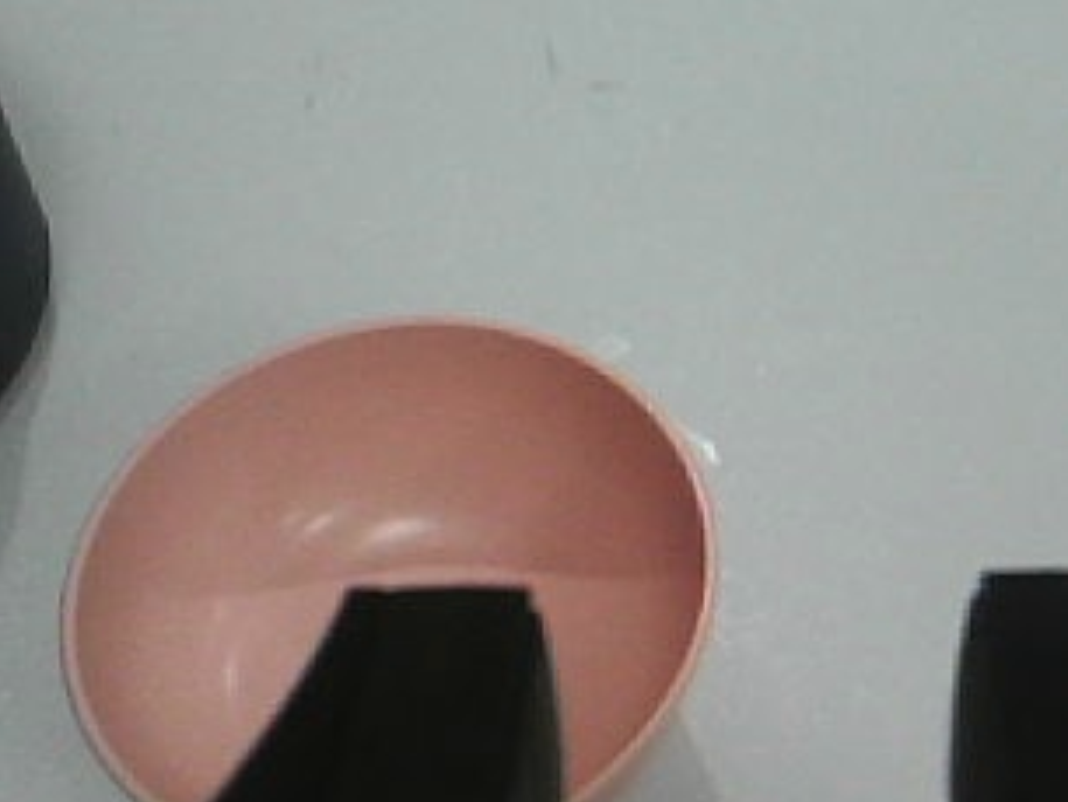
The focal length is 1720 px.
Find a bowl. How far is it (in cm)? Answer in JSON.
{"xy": [425, 450], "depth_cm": 40.5}
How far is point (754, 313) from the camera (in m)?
0.481
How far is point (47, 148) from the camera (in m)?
0.522
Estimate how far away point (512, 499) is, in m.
0.408
